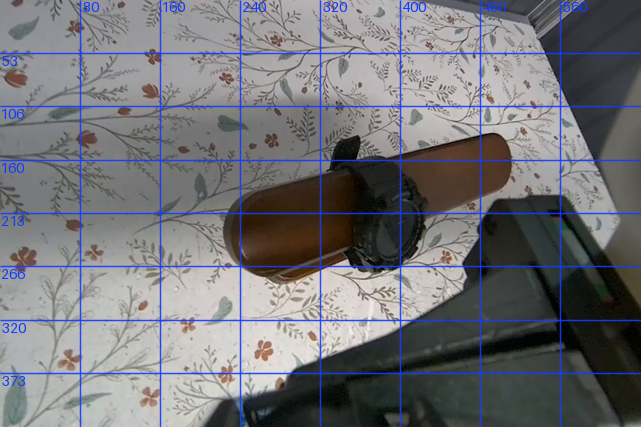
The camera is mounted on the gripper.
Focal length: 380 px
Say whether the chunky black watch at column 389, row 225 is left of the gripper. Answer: no
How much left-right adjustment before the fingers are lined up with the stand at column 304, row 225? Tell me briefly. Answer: About 0.007 m left.
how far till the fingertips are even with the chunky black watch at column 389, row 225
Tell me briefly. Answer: Approximately 0.130 m.
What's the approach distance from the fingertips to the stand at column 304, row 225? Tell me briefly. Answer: About 0.118 m along the axis.
